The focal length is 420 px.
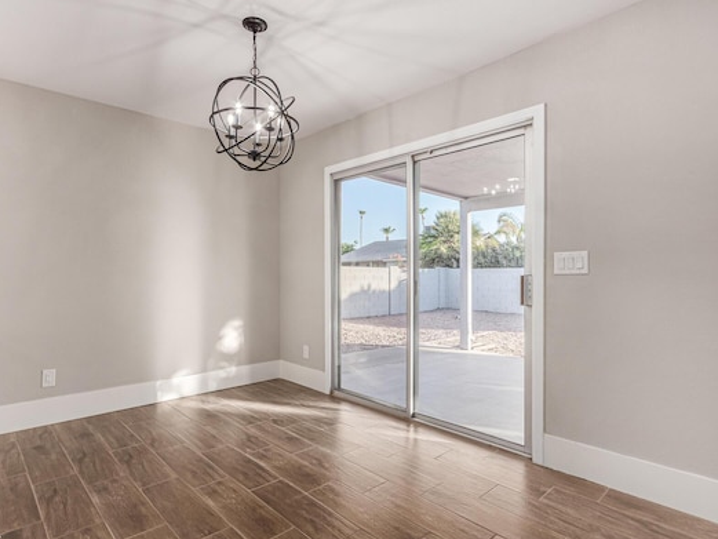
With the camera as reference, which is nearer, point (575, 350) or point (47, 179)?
point (575, 350)

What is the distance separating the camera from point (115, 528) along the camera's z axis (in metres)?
1.87

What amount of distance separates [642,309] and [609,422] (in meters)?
0.65

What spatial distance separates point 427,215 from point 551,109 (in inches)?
45.4

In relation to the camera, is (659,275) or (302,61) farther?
(302,61)

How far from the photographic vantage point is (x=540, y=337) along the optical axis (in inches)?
102

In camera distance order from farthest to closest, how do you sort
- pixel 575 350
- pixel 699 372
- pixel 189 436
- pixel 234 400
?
pixel 234 400 → pixel 189 436 → pixel 575 350 → pixel 699 372

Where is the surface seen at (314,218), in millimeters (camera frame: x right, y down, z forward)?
(-457, -520, 4252)

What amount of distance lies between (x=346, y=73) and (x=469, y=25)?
0.92m

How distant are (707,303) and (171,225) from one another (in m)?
3.88

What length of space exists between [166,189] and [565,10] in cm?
332

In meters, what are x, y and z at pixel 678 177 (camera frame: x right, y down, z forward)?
(1.59, -0.46, 2.14)

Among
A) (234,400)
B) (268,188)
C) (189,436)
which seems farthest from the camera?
(268,188)

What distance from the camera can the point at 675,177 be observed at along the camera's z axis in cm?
215

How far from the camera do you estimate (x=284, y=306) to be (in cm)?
460

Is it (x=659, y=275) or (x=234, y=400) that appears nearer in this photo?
(x=659, y=275)

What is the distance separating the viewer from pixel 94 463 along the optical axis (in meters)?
2.50

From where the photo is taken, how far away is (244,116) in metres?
3.77

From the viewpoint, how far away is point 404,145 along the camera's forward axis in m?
3.42

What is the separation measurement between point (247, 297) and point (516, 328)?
271 centimetres

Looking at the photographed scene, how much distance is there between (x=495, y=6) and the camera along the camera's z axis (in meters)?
2.27

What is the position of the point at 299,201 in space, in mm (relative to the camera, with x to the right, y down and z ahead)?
(-637, -718, 4430)

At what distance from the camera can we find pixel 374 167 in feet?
12.3
